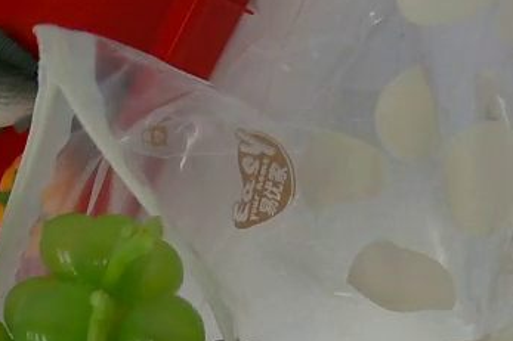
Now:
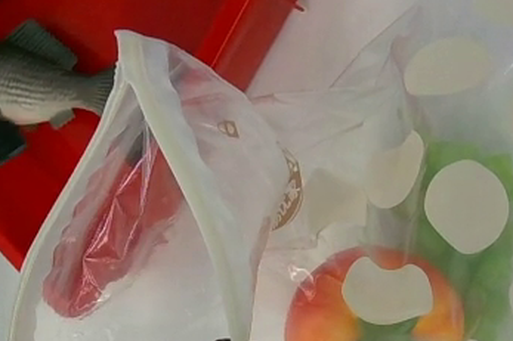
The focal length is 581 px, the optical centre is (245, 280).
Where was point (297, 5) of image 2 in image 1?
[248, 8]
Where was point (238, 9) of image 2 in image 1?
[185, 13]
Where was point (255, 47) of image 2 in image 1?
[207, 50]
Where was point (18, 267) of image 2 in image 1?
out of view
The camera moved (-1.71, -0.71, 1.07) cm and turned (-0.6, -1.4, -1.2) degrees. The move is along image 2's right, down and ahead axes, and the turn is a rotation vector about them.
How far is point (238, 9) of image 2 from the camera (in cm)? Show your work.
Same point in image 1: (185, 13)
Lens distortion: small
Without the rotation = (185, 13) rotated by (0.6, 1.4, 1.2) degrees = (205, 5)
Shift in x = 205 - 238 = -33 px
Pixels from centre = 205 - 245 = -40 px
Depth = (focal length * move right - pixels from centre * move ahead) / shift = (581 * (-1.71) - (-40) * 1.07) / (-33) = (-993.51 - (-42.8)) / (-33) = -950.71 / (-33) = 28.8 cm
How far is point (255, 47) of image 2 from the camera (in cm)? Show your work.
Same point in image 1: (207, 50)
Lens distortion: small
Without the rotation = (207, 50) rotated by (0.6, 1.4, 1.2) degrees = (226, 43)
Shift in x = 226 - 255 = -29 px
Pixels from centre = 226 - 245 = -19 px
Depth = (focal length * move right - pixels from centre * move ahead) / shift = (581 * (-1.71) - (-19) * 1.07) / (-29) = (-993.51 - (-20.33)) / (-29) = -973.18 / (-29) = 33.6 cm
